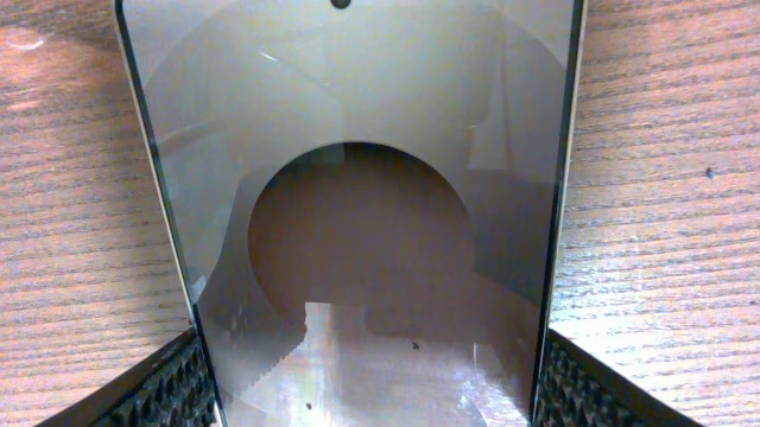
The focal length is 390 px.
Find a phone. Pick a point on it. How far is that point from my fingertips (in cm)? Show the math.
Where the fingertips would meet: pixel (377, 350), depth ~ 9.5 cm
Phone: pixel (358, 122), depth ~ 6.9 cm
Ahead = object depth - fingertip depth = 6.9 - 9.5 = -2.6 cm
Right of the fingertips ~ -0.3 cm
Down from the fingertips ~ -5.0 cm
Straight-line distance = sqrt(ahead**2 + right**2 + down**2) = sqrt((-2.6)**2 + (-0.3)**2 + (-5.0)**2) = 5.6 cm
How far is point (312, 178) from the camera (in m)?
0.074
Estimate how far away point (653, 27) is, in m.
0.070
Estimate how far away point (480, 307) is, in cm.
8.2
